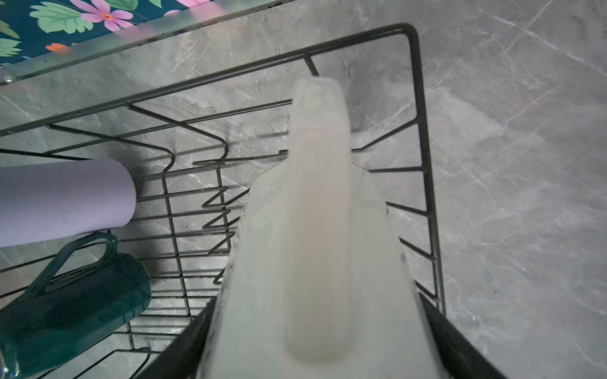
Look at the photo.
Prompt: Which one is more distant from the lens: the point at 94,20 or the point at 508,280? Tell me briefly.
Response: That would be the point at 94,20.

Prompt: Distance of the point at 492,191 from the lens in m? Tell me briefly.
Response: Maybe 0.217 meters.

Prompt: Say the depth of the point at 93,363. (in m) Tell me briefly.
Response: Estimated at 0.346 meters.

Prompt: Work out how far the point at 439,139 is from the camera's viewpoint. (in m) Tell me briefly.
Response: Roughly 0.221 meters.

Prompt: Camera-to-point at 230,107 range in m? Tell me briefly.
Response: It's roughly 0.259 meters from the lens.

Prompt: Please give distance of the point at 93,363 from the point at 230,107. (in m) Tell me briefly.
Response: The distance is about 0.452 meters.

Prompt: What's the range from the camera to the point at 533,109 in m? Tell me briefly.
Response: It's 0.204 meters away.

